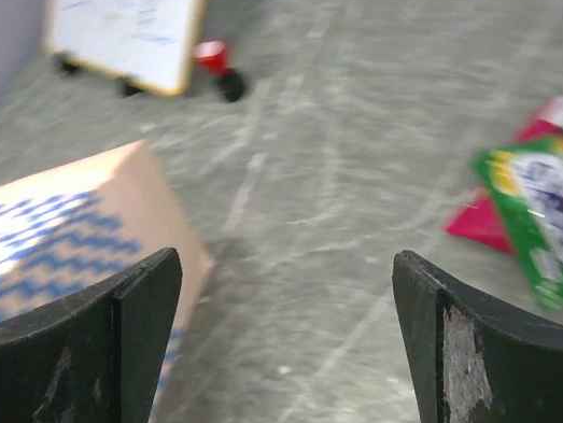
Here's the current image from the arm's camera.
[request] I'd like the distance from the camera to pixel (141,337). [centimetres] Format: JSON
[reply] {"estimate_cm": 11.4}
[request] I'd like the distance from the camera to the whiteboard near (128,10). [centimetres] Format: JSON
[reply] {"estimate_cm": 56.7}
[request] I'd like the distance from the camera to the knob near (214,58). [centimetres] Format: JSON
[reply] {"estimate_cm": 48.2}
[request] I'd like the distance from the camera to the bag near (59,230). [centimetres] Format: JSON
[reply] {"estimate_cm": 27.5}
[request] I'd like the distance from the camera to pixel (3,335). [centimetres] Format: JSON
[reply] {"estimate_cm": 7.7}
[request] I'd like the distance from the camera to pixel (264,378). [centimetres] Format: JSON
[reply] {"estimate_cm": 39.3}
